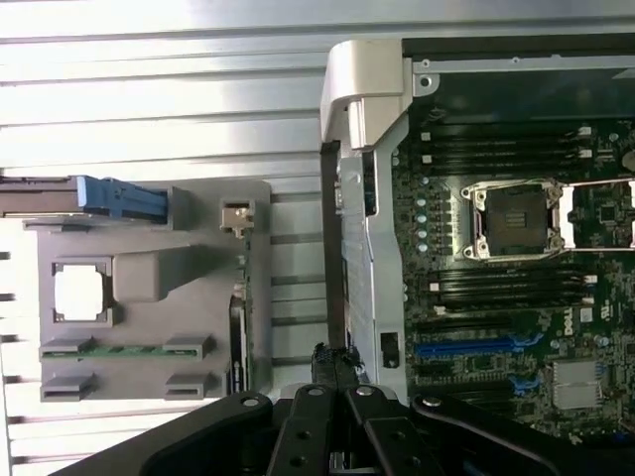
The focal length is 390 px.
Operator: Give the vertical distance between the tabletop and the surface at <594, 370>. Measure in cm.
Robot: 1.7 centimeters
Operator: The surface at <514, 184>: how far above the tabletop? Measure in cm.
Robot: 1.6 centimeters
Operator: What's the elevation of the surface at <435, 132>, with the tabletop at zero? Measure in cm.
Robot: 1.9 centimeters
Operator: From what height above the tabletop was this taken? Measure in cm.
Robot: 37.6 centimeters
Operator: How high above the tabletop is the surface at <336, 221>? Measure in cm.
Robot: 1.8 centimeters
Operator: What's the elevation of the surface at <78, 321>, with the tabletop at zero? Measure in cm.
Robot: 1.9 centimeters
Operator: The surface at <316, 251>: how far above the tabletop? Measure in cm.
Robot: 0.0 centimeters
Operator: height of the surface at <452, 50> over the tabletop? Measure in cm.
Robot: 16.5 centimeters
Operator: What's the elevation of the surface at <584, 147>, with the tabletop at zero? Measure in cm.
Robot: 2.6 centimeters
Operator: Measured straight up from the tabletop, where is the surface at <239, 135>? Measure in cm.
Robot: 0.0 centimeters
